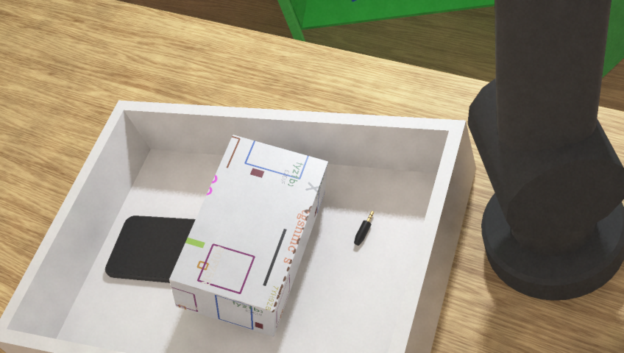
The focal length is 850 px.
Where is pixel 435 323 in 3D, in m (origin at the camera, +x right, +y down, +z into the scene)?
(0.111, 0.133, 0.764)

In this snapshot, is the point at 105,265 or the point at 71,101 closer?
the point at 105,265

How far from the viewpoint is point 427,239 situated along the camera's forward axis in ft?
2.426

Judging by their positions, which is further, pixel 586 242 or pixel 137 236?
pixel 137 236

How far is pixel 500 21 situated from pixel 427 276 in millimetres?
253

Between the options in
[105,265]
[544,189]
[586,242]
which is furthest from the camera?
[105,265]

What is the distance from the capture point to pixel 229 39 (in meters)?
1.091

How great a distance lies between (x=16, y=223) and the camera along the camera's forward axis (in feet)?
3.284

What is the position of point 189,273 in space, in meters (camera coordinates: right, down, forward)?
(-0.111, 0.089, 0.773)

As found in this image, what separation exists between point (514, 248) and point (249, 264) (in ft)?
0.787

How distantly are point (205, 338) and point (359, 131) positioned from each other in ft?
0.834

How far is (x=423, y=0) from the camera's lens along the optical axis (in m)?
1.987

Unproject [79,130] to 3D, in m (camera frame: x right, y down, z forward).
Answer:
(-0.292, -0.058, 1.068)

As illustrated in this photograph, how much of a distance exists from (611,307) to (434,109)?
29.3 centimetres

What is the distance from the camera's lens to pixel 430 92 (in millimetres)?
940

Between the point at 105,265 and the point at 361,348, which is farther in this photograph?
the point at 105,265

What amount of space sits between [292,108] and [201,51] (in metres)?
0.181

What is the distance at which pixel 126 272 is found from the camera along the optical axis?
2.938ft

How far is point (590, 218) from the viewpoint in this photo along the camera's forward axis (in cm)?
67.3

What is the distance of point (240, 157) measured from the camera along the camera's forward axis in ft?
2.761

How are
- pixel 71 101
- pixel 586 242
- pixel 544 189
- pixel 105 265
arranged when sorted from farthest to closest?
pixel 71 101
pixel 105 265
pixel 586 242
pixel 544 189

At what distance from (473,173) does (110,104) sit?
0.485m

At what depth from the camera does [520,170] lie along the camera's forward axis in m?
0.631
